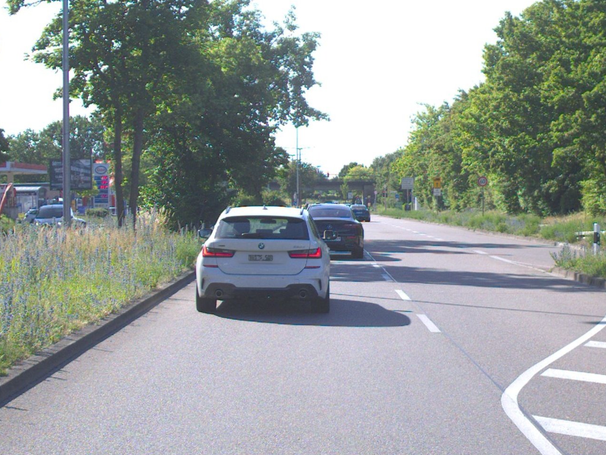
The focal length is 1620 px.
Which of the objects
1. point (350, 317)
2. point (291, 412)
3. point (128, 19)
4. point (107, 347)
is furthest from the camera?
point (128, 19)

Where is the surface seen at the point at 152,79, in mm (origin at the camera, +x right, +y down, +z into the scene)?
(-3948, -3853, 42591)

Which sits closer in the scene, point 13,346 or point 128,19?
point 13,346

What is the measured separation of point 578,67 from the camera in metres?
75.5

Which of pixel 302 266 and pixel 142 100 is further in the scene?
pixel 142 100

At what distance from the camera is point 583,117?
72.0 metres

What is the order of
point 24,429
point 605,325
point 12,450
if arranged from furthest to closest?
point 605,325 → point 24,429 → point 12,450

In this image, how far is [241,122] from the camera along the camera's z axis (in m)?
59.1

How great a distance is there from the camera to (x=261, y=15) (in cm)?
6956

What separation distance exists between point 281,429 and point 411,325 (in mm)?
9332

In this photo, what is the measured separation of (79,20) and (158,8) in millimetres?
2877

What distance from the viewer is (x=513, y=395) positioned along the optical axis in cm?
1283

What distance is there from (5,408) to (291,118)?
61.2m

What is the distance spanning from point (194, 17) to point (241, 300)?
77.3 ft

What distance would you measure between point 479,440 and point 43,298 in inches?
316

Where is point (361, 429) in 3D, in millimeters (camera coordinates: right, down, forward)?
(393, 1346, 10912)

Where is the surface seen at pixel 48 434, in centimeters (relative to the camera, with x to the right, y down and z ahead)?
(-164, 132, 1052)

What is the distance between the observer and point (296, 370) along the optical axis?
577 inches

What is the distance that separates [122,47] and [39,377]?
3068 centimetres

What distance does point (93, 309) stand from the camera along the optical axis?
18696 mm

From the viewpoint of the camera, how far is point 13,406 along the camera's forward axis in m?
11.9

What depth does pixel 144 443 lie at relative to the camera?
1030cm

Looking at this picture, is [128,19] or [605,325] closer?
[605,325]
